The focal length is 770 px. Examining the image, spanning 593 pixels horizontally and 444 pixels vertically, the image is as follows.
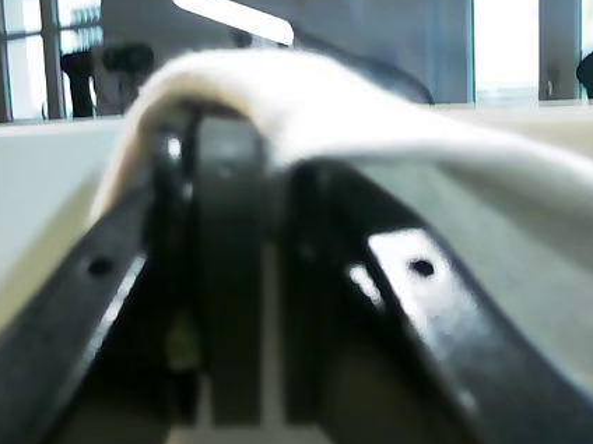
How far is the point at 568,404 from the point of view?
0.214ft

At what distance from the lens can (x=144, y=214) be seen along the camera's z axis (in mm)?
92

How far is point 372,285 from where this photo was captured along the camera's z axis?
8.2 cm

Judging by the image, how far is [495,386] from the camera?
0.218 ft
